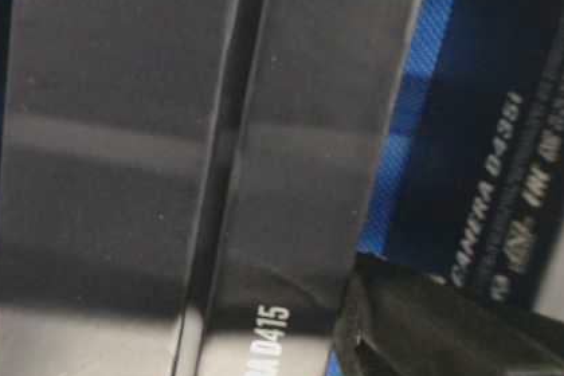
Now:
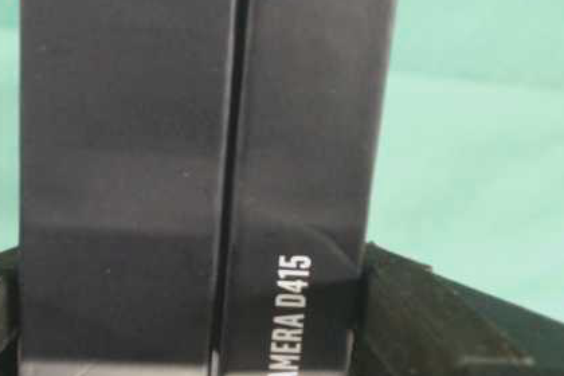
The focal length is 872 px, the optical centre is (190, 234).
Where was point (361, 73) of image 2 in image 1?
moved
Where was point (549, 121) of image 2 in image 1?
out of view
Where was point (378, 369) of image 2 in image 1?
on the gripper
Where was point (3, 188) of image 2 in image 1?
out of view
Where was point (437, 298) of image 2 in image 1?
on the gripper
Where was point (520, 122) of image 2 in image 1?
out of view
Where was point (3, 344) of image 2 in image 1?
on the gripper
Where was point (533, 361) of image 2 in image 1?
on the gripper
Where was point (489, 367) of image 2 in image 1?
on the gripper
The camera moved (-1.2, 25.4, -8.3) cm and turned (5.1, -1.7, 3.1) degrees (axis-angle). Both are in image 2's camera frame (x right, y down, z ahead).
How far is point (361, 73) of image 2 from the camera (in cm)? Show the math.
Match in image 1: it moved, so can't triangulate
Depth by eye ≈ 11.2 cm
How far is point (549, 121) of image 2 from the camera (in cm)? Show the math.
Match in image 1: out of view, so can't triangulate
Depth by eye ≈ 38.0 cm
